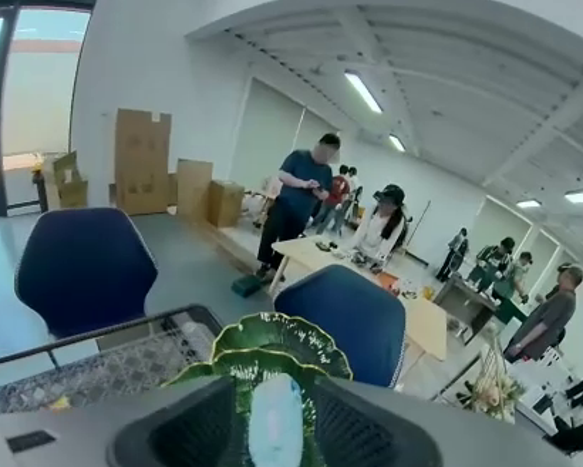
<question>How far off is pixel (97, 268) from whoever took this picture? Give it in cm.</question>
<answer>Somewhere near 54 cm.</answer>
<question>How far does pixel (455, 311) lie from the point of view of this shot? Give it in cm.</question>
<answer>Close to 282 cm.</answer>
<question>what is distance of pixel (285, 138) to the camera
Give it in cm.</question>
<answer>About 464 cm.</answer>
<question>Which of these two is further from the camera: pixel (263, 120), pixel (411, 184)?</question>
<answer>Pixel (411, 184) is further.</answer>
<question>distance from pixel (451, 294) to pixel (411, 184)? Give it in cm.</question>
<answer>Estimated: 369 cm.</answer>
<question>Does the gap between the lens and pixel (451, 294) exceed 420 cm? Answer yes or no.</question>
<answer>No</answer>
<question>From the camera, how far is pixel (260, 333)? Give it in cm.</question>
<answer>Around 32 cm.</answer>
